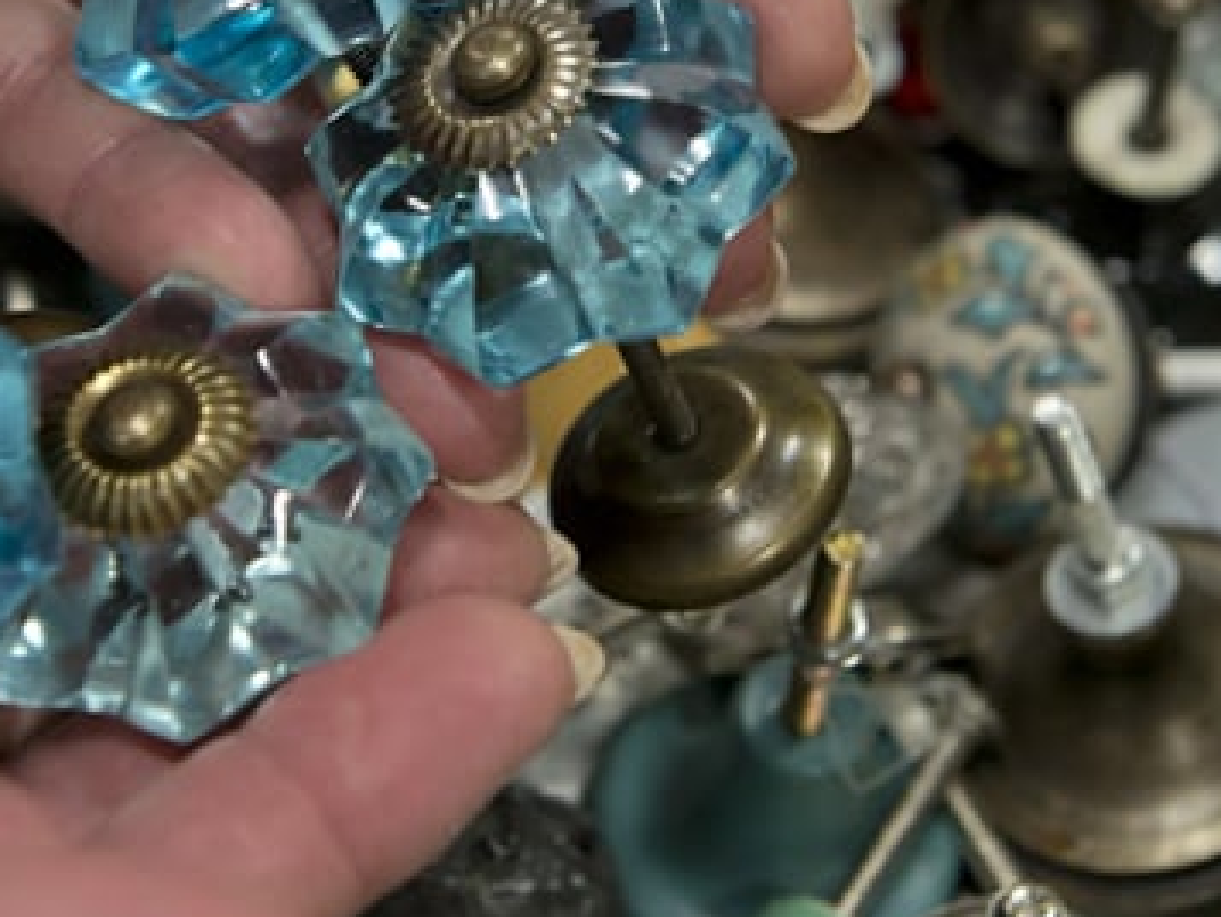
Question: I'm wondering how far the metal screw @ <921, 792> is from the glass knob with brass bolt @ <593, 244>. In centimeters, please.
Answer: 7.9 centimeters.

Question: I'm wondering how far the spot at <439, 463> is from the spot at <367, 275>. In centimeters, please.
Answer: 1.8 centimeters.

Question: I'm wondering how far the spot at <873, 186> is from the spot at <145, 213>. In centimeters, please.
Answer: 12.5 centimeters.

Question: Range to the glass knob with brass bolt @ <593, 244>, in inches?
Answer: 14.4 inches.

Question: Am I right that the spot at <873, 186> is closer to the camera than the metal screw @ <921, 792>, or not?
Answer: No.

